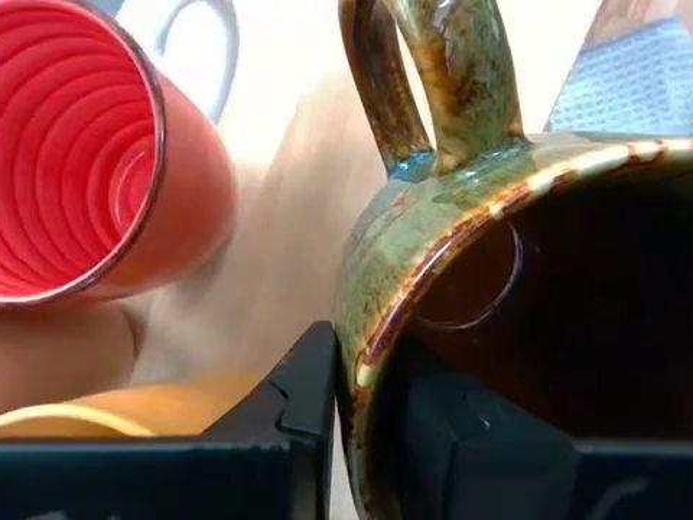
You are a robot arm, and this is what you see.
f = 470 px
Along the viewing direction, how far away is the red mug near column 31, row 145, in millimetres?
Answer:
Approx. 159 millimetres.
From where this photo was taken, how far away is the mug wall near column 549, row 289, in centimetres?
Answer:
Approx. 14.4 centimetres.
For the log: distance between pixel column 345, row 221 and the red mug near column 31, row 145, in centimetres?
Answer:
Approx. 12.8 centimetres.
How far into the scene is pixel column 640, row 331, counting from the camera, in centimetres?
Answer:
Approx. 12.6 centimetres.
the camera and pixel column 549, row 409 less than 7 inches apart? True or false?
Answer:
True.
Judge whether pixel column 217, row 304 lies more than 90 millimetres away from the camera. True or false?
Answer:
True.
